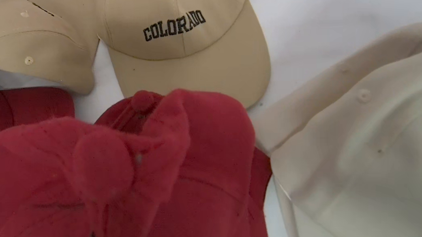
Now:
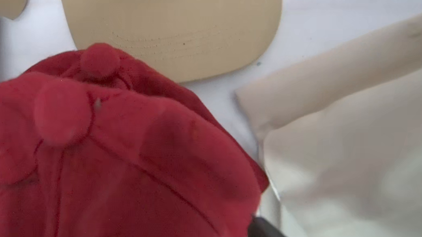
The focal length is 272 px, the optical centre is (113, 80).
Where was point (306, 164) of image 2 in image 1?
[299, 167]
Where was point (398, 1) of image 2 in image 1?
[356, 48]
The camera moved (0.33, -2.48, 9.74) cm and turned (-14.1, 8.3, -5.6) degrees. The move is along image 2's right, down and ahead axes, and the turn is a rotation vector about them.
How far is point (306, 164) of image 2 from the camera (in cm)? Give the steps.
Match in image 1: (299, 167)
Lens distortion: small, but non-square pixels can throw off triangulation
Depth by eye ≈ 15.3 cm
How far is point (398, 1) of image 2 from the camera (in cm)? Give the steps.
Match in image 1: (356, 48)
Lens distortion: small, but non-square pixels can throw off triangulation
Depth by eye ≈ 19.5 cm
